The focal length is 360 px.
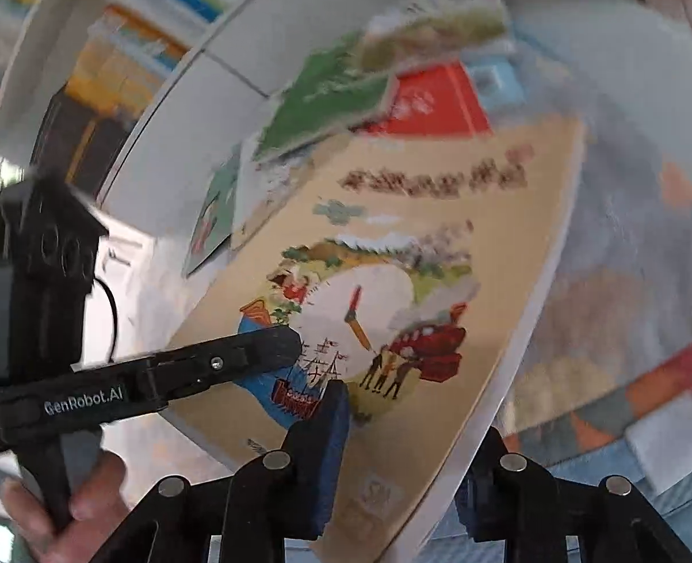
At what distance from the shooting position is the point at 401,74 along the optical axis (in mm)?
279

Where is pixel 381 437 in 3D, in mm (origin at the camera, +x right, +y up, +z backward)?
(11, -53, -111)

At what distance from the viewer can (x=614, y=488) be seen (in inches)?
2.09

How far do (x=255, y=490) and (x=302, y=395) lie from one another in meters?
0.072

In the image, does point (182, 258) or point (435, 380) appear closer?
point (435, 380)

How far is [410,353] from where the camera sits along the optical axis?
0.130 metres

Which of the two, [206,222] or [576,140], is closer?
[576,140]

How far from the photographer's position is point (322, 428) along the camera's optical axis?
9.3 cm

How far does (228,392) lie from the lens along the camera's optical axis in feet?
0.491

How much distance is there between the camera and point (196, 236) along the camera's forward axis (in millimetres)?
492

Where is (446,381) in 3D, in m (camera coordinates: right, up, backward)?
(0.034, -0.035, -0.116)

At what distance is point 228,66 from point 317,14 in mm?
195

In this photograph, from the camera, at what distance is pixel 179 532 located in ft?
0.176

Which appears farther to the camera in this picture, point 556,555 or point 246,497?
point 246,497

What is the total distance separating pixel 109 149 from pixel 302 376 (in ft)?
2.711

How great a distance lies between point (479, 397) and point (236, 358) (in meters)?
0.098

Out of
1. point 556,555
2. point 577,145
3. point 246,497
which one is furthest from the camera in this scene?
point 577,145

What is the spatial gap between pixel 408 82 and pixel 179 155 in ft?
2.077

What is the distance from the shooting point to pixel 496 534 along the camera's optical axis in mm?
60

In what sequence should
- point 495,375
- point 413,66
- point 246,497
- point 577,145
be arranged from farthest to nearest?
1. point 413,66
2. point 577,145
3. point 495,375
4. point 246,497

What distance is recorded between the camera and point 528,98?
21.1 centimetres

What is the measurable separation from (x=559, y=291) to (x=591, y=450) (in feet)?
0.260

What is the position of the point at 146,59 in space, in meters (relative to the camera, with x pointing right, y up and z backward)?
(-0.419, 0.446, -0.530)
